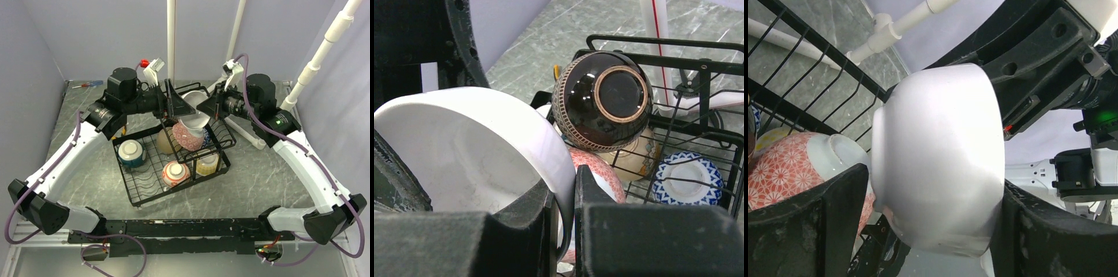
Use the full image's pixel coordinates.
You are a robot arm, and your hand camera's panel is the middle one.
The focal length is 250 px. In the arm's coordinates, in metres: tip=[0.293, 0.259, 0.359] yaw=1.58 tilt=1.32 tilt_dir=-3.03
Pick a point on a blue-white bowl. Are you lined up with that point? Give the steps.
Blue-white bowl: at (687, 182)
Where the gripper would land if lowered vertically: (571, 169)
Error right in the image: about 0.064 m
Error up in the image: about 0.047 m, after correcting for the viewing angle (in raw pixels, the point is below the landing spot)
Image right, in the arm's axes = (cos(yaw), sin(yaw)) = (cos(1.58), sin(1.58)) = (-0.009, 1.000)
Image up, in the arm's axes = (-sin(yaw), cos(yaw)) = (-1.000, -0.009)
Move = error right * image right + error up * image up = 0.064 * (-0.009, 1.000) + 0.047 * (-1.000, -0.009) = (-0.048, 0.064) m
Target = tip + move = (0.293, 0.259) + (-0.048, 0.064) = (0.245, 0.323) m
Length of the move = sqrt((-0.048)^2 + 0.064^2) = 0.080 m
Lined up (within 0.02 m)? 0.080 >= 0.02, so no
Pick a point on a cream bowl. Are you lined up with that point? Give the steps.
Cream bowl: at (632, 161)
Where the gripper would land if lowered vertically: (571, 169)
Error right in the image: about -0.014 m, after correcting for the viewing angle (in raw pixels, the point is right of the landing spot)
Error up in the image: about 0.091 m
Image right, in the arm's axes = (cos(yaw), sin(yaw)) = (cos(1.58), sin(1.58)) = (-0.009, 1.000)
Image up, in the arm's axes = (-sin(yaw), cos(yaw)) = (-1.000, -0.009)
Move = error right * image right + error up * image up = -0.014 * (-0.009, 1.000) + 0.091 * (-1.000, -0.009) = (-0.091, -0.015) m
Target = tip + move = (0.293, 0.259) + (-0.091, -0.015) = (0.202, 0.244) m
Length of the move = sqrt((-0.091)^2 + (-0.015)^2) = 0.092 m
Lined up (within 0.02 m)? 0.092 >= 0.02, so no
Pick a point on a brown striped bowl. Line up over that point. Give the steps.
Brown striped bowl: at (600, 101)
Where the gripper would land if lowered vertically: (571, 169)
Error right in the image: about 0.002 m
Error up in the image: about 0.079 m
Image right, in the arm's axes = (cos(yaw), sin(yaw)) = (cos(1.58), sin(1.58)) = (-0.009, 1.000)
Image up, in the arm's axes = (-sin(yaw), cos(yaw)) = (-1.000, -0.009)
Move = error right * image right + error up * image up = 0.002 * (-0.009, 1.000) + 0.079 * (-1.000, -0.009) = (-0.079, 0.001) m
Target = tip + move = (0.293, 0.259) + (-0.079, 0.001) = (0.214, 0.260) m
Length of the move = sqrt((-0.079)^2 + 0.001^2) = 0.079 m
Lined up already (within 0.02 m)? 0.079 >= 0.02, so no
